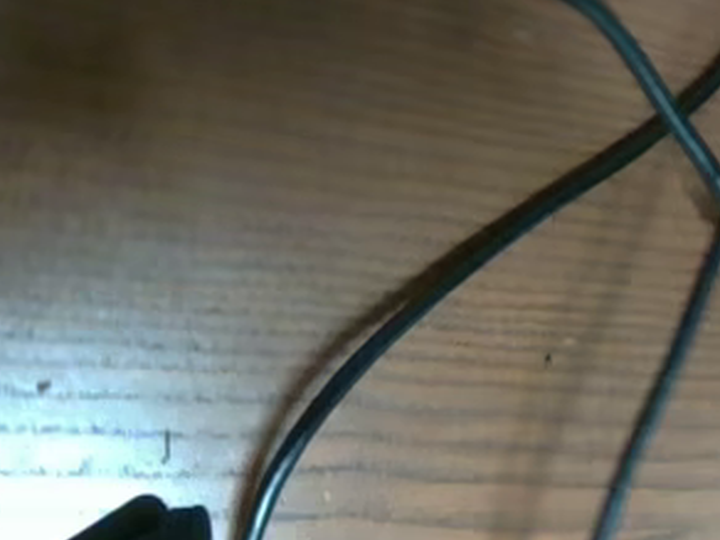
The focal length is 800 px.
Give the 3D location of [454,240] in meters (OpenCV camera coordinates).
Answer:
(0.022, -0.007, 0.182)

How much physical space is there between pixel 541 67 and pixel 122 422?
0.118 metres

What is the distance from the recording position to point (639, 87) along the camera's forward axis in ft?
0.623

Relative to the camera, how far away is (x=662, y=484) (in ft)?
0.709

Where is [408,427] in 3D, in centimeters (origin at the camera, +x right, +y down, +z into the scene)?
(1.2, 3.7, 18.8)

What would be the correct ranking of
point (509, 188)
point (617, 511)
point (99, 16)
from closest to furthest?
point (99, 16) < point (509, 188) < point (617, 511)

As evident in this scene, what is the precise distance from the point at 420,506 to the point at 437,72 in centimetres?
10.2

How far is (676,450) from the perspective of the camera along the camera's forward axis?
0.216 metres

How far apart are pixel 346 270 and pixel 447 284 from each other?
0.079 feet

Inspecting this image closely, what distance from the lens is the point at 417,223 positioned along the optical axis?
179mm

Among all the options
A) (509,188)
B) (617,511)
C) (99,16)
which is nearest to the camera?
(99,16)

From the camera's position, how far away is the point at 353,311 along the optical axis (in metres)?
0.178

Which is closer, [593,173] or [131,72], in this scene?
[131,72]

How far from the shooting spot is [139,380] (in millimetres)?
167

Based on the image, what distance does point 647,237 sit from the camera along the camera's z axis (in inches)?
7.83

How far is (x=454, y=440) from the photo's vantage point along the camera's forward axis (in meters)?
0.192

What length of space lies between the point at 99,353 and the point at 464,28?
10.1cm

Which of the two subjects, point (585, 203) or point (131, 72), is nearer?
point (131, 72)

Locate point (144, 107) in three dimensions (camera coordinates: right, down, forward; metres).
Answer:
(-0.040, -0.031, 0.158)

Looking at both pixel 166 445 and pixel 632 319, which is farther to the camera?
pixel 632 319

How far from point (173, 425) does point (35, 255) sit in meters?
0.043

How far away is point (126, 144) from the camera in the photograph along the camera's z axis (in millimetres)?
158

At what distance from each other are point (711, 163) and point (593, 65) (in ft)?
0.145
